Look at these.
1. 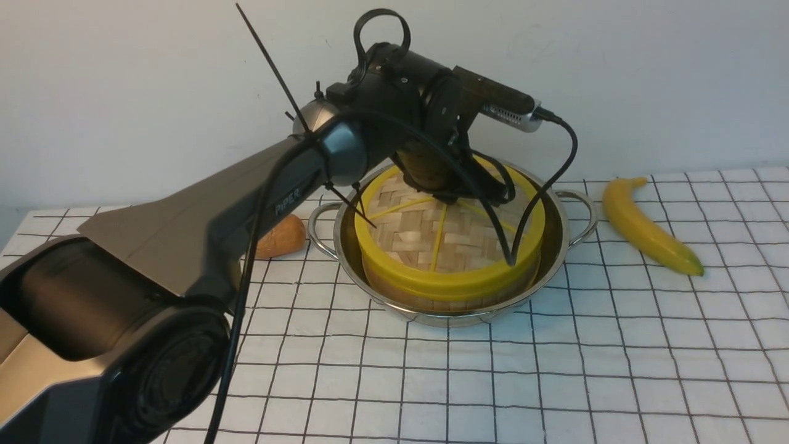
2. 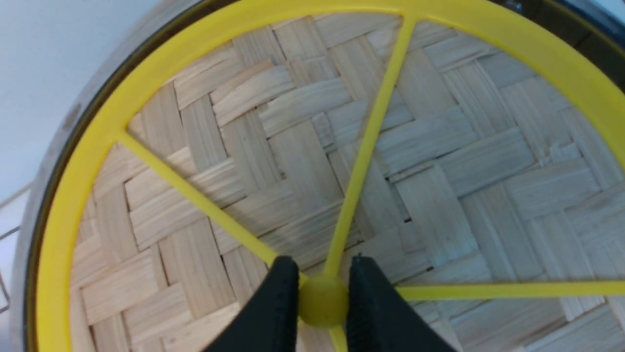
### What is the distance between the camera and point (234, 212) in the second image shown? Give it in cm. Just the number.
13.3

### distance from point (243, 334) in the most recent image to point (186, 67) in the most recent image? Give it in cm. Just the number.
10.8

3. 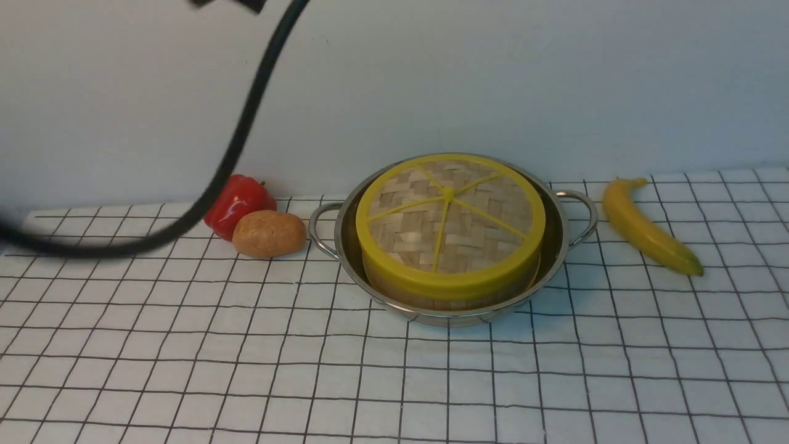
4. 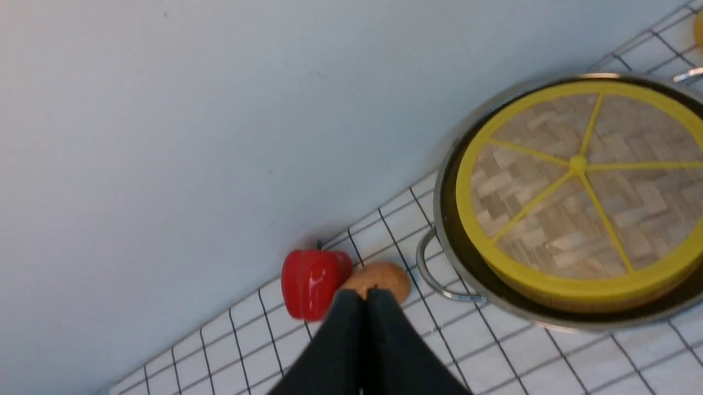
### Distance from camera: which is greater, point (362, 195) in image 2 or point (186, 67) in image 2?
point (186, 67) in image 2

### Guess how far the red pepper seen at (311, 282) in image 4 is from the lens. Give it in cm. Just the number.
54.5

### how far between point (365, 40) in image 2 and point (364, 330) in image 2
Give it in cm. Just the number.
9.1

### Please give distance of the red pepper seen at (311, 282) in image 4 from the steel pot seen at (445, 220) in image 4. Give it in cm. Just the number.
16.2

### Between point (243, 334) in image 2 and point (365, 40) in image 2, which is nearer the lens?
point (243, 334) in image 2

